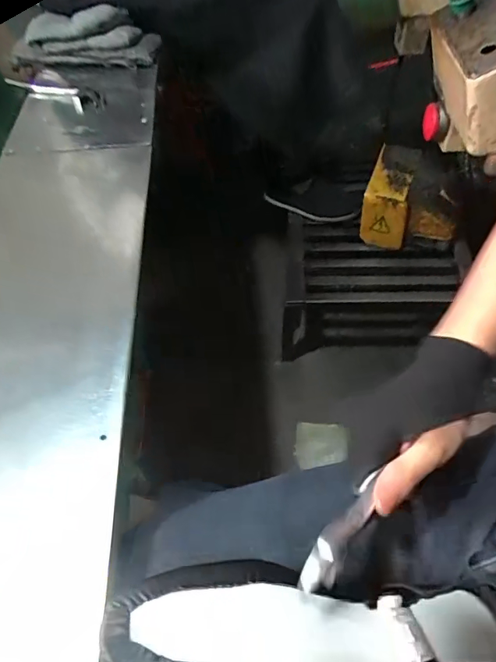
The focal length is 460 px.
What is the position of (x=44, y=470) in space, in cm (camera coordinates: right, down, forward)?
(-17.9, 12.2, 40.5)

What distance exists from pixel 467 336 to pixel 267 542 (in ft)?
0.746

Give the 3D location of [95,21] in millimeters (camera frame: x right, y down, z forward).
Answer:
(-275, -558, 830)

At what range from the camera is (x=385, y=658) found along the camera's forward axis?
0.302 meters

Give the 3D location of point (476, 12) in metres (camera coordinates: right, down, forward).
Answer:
(0.356, -0.494, 0.714)

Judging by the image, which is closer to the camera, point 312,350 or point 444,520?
point 444,520

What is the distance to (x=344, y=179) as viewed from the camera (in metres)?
1.273

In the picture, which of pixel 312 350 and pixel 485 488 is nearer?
pixel 485 488

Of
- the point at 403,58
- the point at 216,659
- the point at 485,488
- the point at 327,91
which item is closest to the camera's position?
the point at 216,659

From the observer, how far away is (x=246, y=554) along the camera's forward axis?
37.0 cm

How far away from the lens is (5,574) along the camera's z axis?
0.369 meters

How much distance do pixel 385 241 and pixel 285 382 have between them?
48.2cm

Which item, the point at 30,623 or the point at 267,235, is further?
the point at 267,235

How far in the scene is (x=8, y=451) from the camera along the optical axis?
406 millimetres

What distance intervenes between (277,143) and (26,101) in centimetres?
56.2

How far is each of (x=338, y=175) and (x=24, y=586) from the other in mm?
1168

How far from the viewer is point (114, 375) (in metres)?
0.454

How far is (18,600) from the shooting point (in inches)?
14.16

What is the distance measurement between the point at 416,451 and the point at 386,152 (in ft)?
3.397

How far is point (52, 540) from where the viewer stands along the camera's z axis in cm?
38.5

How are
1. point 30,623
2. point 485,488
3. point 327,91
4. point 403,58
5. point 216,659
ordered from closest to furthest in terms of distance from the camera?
point 216,659
point 30,623
point 485,488
point 327,91
point 403,58

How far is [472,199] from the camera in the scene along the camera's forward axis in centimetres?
109.5

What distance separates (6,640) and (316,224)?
107.4 cm
